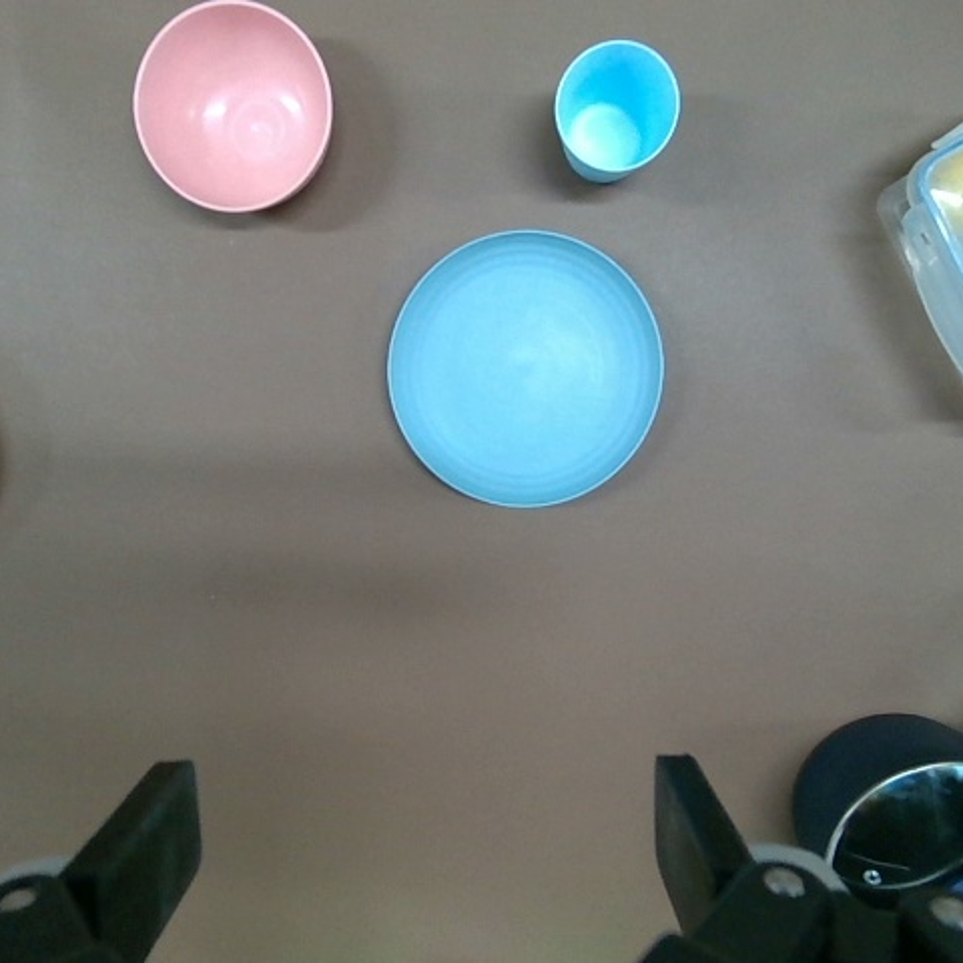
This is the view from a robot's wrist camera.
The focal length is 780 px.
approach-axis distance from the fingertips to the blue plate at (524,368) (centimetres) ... 43.5
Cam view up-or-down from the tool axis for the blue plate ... up
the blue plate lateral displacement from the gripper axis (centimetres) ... right: 4.8
